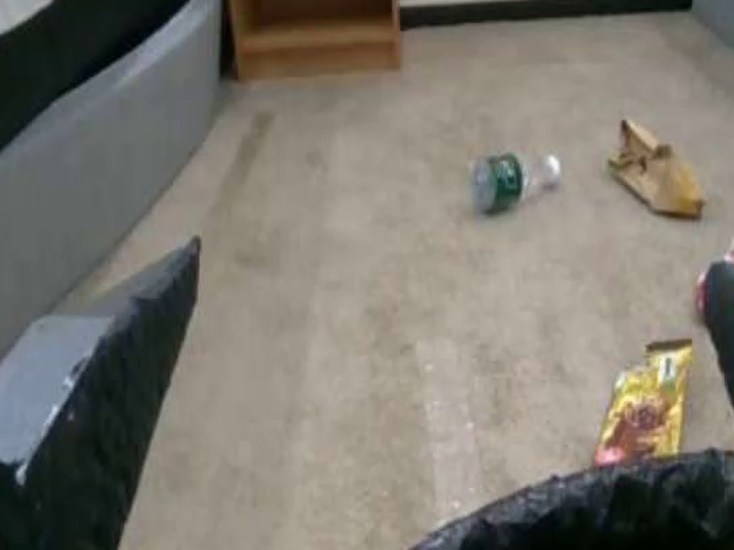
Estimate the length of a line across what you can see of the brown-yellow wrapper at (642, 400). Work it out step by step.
Physical size ≈ 7.4 cm
Endpoints: (610, 397), (685, 406)
Apparent size = √((685 − 610)² + (406 − 397)²) = 76 px
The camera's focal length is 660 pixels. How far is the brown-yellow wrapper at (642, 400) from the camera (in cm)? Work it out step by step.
Depth = focal length × physical size / apparent size = 660 × 7.4 / 76 = 64.3 cm
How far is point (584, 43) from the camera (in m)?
1.674
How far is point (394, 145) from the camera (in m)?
1.260
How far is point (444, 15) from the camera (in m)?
1.865
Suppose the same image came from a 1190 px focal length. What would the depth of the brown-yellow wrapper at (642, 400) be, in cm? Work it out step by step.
Depth = focal length × physical size / apparent size = 1190 × 7.4 / 76 = 115.9 cm
